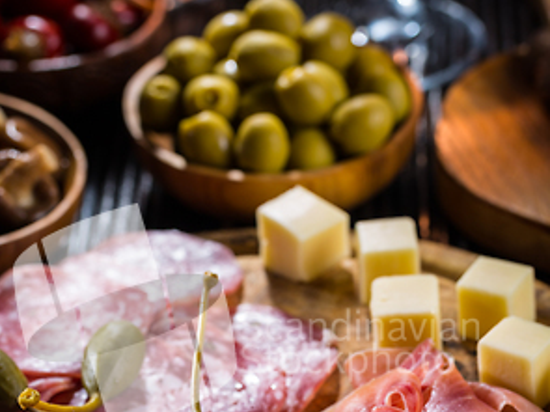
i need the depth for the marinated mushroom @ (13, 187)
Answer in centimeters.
about 54 cm

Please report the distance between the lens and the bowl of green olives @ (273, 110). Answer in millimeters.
about 560 mm

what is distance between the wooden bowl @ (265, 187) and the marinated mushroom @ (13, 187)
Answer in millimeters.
about 96 mm

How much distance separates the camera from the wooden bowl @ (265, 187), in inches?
about 21 in

